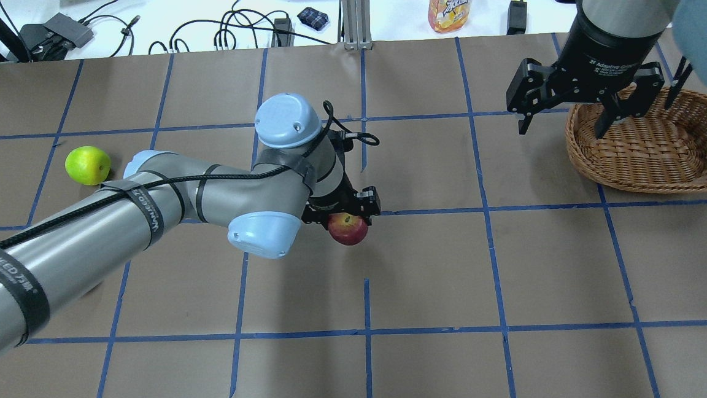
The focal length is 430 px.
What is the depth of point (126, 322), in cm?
81.8
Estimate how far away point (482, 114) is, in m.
0.969
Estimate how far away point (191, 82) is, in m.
1.053
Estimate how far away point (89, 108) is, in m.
1.041
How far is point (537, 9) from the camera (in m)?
1.206
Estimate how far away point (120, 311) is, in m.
0.828
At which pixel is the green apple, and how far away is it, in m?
(89, 165), 0.895 m
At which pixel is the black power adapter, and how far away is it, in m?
(283, 32), 1.184 m
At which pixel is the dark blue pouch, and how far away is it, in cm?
(316, 19), 120.4 cm
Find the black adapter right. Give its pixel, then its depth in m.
(517, 11), 1.176 m
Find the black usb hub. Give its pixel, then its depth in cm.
(52, 40), 122.8 cm
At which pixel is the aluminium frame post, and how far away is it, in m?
(356, 13), 0.972 m
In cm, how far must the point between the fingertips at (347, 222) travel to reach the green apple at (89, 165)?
56.2
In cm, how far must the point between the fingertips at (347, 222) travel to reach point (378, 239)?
9.4
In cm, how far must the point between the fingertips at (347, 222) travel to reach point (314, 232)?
10.1
